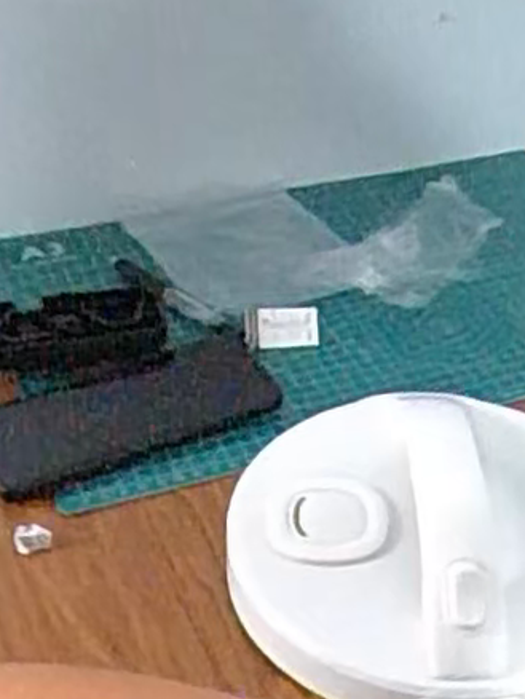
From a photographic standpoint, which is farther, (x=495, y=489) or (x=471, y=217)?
(x=471, y=217)

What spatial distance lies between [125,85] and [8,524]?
28.5cm

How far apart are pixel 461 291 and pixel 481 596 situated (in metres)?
0.31

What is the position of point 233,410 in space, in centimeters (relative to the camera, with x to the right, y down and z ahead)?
(-1.6, 3.6, 62.3)

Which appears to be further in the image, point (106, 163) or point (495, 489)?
point (106, 163)

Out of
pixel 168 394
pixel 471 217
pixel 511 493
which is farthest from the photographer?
pixel 471 217

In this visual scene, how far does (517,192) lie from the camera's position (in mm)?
763

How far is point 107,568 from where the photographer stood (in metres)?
0.52

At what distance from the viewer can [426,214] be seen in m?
0.74

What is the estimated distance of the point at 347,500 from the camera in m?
0.51

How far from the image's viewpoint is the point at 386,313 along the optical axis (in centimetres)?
70.0

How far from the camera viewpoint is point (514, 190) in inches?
30.03

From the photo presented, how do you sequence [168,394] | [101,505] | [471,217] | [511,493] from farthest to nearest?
[471,217] → [168,394] → [101,505] → [511,493]

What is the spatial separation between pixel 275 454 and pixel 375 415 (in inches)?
2.26

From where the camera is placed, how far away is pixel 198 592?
49.4 cm

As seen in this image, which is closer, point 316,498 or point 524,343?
point 316,498

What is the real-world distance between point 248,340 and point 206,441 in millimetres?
95

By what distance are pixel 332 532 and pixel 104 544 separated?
4.80 inches

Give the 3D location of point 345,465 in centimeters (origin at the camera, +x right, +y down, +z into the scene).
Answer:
(4.1, 5.7, 52.1)

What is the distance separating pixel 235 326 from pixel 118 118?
0.16 m

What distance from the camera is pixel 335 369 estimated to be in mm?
654

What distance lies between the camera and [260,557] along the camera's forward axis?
0.47 meters

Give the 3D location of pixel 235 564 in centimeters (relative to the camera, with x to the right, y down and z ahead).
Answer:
(-1.3, 9.5, 47.0)
